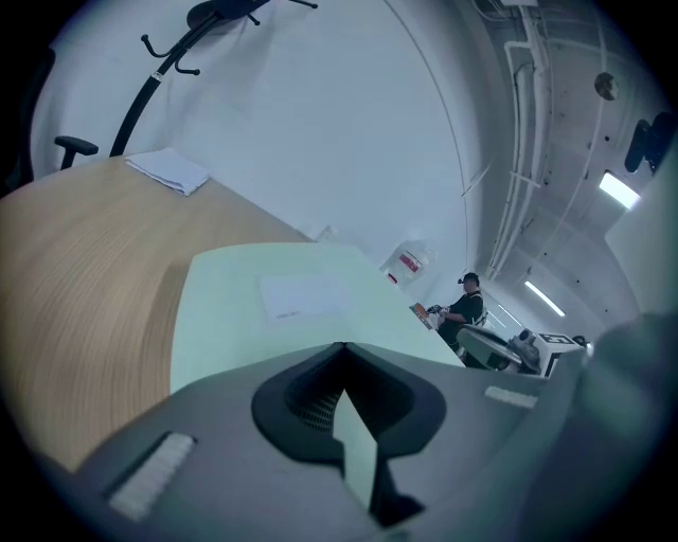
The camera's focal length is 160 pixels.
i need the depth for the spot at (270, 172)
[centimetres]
Looks like 62.8 centimetres.
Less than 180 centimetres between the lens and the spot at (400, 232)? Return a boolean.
True
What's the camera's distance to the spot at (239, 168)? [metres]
I'd estimate 0.556 metres.
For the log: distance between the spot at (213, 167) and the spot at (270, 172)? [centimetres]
25.0 centimetres
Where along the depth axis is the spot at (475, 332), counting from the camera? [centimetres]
The camera is 18.6 centimetres from the spot at (475, 332).
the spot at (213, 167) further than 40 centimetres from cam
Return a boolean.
True
